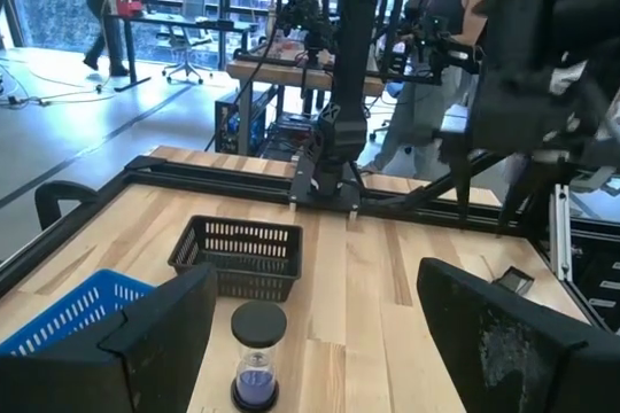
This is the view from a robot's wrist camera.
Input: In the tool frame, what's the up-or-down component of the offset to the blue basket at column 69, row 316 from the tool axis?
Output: 17.0 centimeters down
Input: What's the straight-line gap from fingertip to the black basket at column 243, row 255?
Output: 42.7 centimeters
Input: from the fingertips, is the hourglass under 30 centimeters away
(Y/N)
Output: Y
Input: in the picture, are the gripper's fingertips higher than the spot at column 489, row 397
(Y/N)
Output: Y
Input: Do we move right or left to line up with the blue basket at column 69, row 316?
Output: Left
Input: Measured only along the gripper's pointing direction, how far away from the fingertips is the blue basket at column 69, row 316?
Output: 21.3 centimeters
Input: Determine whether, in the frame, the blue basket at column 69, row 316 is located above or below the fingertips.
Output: Below
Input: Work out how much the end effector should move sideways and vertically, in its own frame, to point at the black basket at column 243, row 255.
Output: 7.4 centimeters left; 18.4 centimeters down
